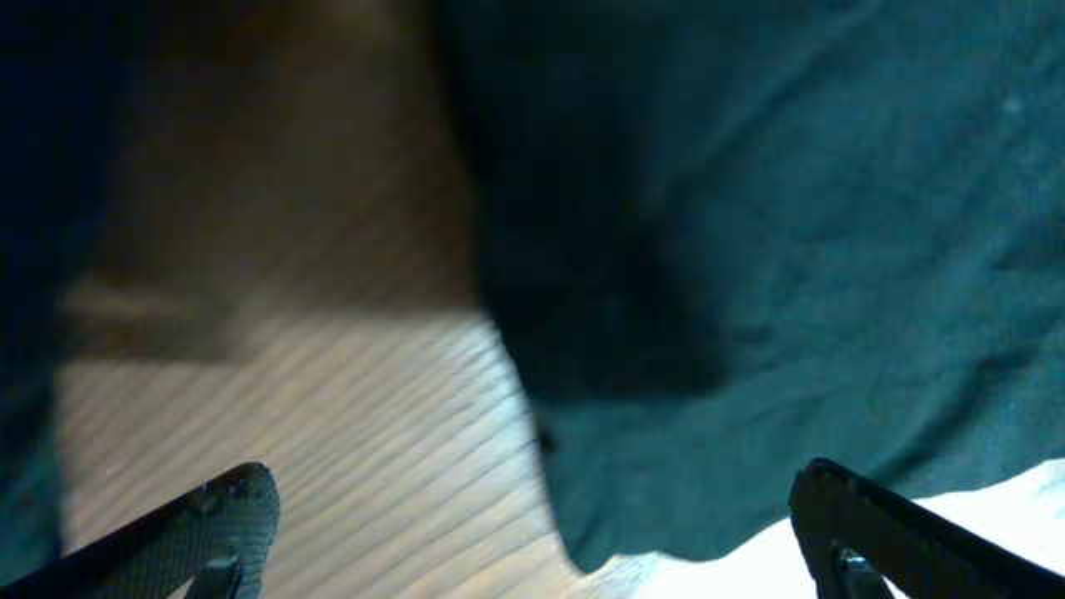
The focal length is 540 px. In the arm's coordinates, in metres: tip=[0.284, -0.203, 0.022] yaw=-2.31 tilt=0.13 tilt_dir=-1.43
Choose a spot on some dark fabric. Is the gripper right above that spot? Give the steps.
Dark fabric: pixel (771, 165)
Where the gripper would land: (523, 399)
Error right in the picture ≈ 0.050 m
Error up in the picture ≈ 0.052 m
Picture right, in the arm's axes = (cos(yaw), sin(yaw)) = (cos(-2.31), sin(-2.31)) = (-0.674, -0.739)
Picture up, in the arm's axes = (-sin(yaw), cos(yaw)) = (0.739, -0.674)
Move = error right × picture right + error up × picture up = 0.050 × (-0.674, -0.739) + 0.052 × (0.739, -0.674) = (0.005, -0.072) m
New position = tip + move = (0.284, -0.203) + (0.005, -0.072) = (0.289, -0.275) m
Length of the move = √(0.005² + (-0.072)²) = 0.072 m
Lined up (within 0.02 m)? 0.072 ≥ 0.02, so no
